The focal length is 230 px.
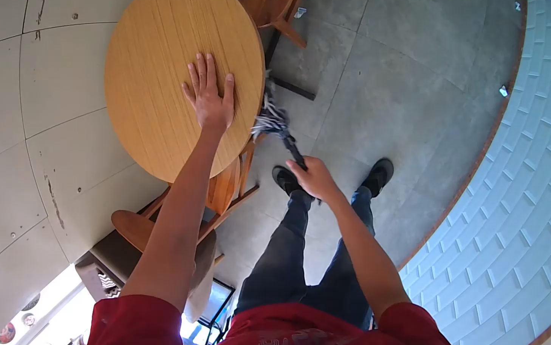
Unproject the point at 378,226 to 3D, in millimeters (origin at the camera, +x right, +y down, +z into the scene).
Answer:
(613, 309, 1261)

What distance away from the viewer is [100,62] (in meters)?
0.57

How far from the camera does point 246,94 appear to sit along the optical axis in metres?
0.47

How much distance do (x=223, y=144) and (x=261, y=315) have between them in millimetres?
408

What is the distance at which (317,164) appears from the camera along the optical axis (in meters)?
0.51

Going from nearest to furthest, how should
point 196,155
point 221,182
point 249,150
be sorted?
point 196,155, point 221,182, point 249,150

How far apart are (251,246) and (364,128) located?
3.864 feet

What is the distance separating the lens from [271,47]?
1.04 metres

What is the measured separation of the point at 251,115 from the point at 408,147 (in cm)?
89.4

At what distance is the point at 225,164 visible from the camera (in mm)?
558

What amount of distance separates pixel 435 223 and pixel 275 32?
1329 mm

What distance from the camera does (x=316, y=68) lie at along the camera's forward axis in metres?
1.04

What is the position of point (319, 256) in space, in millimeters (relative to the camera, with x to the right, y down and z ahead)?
(309, 573, 1506)

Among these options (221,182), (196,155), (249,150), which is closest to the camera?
(196,155)

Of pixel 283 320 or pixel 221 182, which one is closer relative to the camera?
pixel 283 320

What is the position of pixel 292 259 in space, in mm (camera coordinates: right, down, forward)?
(57, 283, 724)

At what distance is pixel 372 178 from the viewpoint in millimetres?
1077

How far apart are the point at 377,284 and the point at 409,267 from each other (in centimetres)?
98.8

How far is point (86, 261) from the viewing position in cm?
175.7

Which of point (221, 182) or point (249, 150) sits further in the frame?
point (249, 150)

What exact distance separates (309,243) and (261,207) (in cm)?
42.2

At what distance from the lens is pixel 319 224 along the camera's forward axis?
4.759ft
